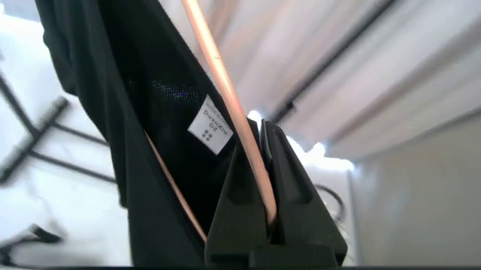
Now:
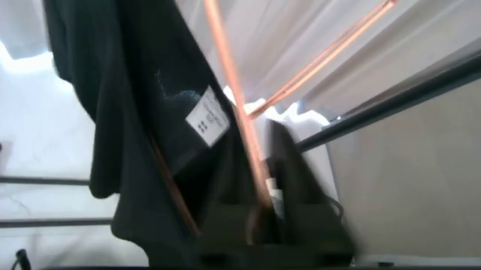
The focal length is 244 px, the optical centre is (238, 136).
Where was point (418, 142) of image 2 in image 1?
[444, 188]
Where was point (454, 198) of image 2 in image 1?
out of view
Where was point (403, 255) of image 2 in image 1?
out of view
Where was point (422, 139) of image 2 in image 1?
[448, 185]
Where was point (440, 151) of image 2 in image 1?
[467, 198]
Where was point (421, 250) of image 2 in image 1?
out of view
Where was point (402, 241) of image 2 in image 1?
out of view
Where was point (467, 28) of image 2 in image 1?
out of view
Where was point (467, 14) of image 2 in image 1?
out of view
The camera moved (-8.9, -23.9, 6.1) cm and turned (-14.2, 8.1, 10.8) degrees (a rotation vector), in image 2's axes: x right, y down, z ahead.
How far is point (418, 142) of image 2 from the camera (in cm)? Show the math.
In image 1: (444, 188)
Lens distortion: small
Corrected for the turn = (444, 188) rotated by (14.2, -8.1, -10.8) degrees = (391, 93)
Shift in y = 93 - 142 = -49 px
Pixels from centre = 93 - 136 = -43 px
Depth = (focal length × move down - pixels from centre × move ahead) / shift = (244 × (-23.9) - (-43) × 6.1) / (-49) = (-5831.6 - (-262.3)) / (-49) = -5569.3 / (-49) = 113.7 cm
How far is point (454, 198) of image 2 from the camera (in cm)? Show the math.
In image 1: out of view, so can't triangulate
Depth by eye ≈ 98.6 cm
